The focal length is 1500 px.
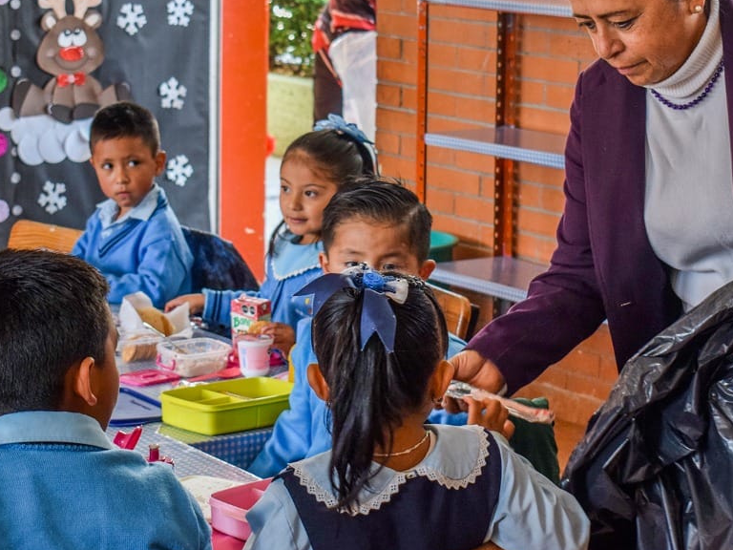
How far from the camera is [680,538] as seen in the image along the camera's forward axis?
2.03 m

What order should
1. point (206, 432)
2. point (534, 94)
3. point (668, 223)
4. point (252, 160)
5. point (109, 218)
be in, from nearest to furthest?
point (668, 223), point (206, 432), point (109, 218), point (534, 94), point (252, 160)

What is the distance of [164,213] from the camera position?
164 inches

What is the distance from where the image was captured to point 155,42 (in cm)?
642

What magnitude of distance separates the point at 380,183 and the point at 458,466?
1.12 m

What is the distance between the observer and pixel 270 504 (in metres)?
1.97

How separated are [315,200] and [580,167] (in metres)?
1.28

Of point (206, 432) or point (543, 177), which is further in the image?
point (543, 177)

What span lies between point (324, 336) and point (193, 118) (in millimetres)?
4643

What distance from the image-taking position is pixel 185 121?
21.6ft

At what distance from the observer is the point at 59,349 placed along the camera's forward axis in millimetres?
1822

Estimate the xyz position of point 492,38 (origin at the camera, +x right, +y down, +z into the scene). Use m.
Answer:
(0.45, -0.83, 5.28)

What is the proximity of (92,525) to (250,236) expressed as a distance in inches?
205

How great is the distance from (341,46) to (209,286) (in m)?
3.33

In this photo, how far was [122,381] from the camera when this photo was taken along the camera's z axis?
3.08 metres

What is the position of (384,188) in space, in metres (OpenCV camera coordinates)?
(0.04, -0.17, 3.00)

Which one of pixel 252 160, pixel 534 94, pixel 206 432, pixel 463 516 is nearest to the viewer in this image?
pixel 463 516

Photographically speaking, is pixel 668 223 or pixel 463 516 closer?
pixel 463 516

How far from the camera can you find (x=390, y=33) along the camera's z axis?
569cm

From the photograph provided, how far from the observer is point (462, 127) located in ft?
17.9

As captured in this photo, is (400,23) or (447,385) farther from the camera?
(400,23)

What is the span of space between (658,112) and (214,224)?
4.55m

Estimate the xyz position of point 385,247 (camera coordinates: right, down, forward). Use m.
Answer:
(0.04, -0.05, 2.89)
